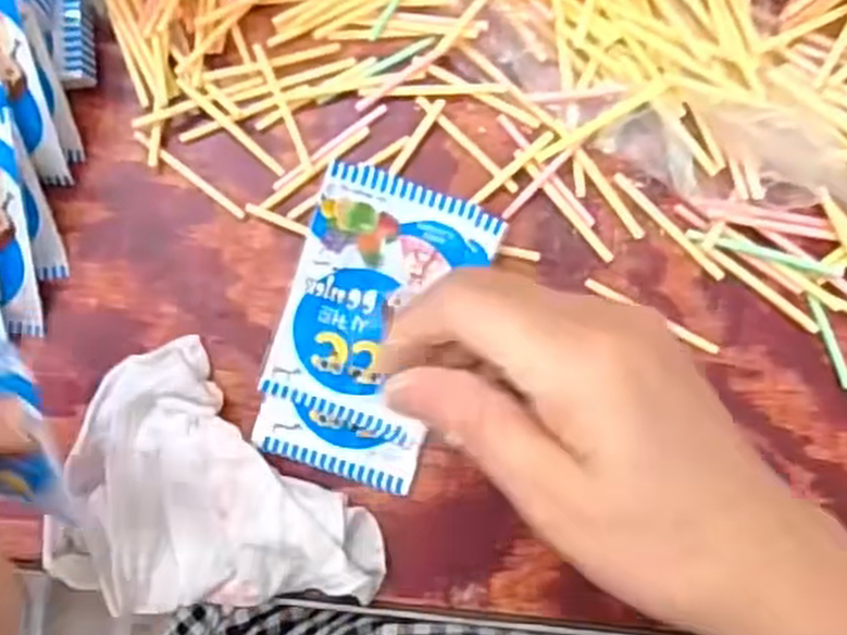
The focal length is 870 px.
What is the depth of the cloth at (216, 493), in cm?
37.1
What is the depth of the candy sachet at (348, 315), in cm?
37.7
